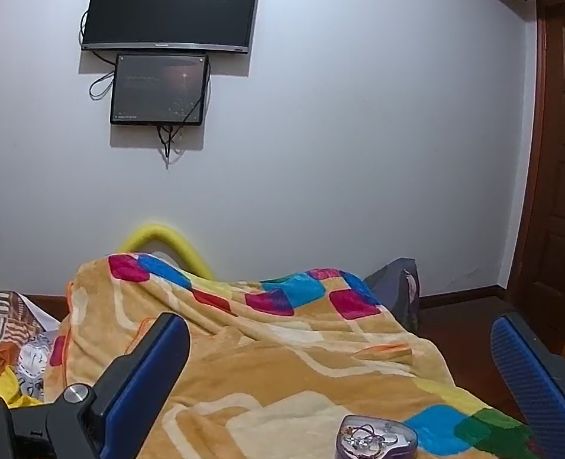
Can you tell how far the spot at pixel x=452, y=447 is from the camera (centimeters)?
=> 36.6 centimeters
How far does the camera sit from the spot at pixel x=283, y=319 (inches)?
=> 34.8 inches
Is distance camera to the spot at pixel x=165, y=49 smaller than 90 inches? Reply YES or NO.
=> YES
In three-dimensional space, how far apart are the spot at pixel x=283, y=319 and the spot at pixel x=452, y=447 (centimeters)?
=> 56.0 centimeters
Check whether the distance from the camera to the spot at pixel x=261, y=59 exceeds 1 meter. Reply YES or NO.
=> YES
